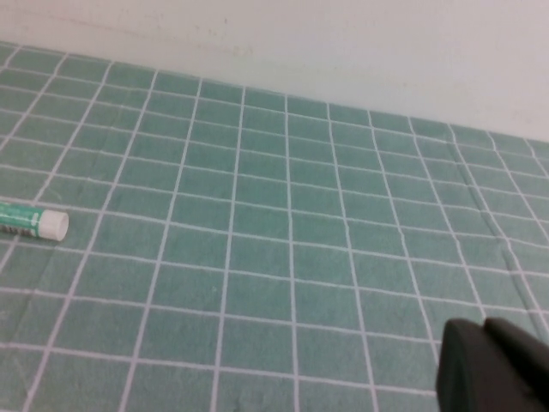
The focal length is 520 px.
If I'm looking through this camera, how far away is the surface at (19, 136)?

0.456 m

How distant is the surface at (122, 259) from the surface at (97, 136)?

0.161 m

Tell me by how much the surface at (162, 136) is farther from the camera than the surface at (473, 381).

0.416 m

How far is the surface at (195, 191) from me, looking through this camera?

0.445 m

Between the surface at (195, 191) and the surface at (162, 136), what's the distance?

0.088 m

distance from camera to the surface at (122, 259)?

0.369 m

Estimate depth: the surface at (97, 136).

0.479 m

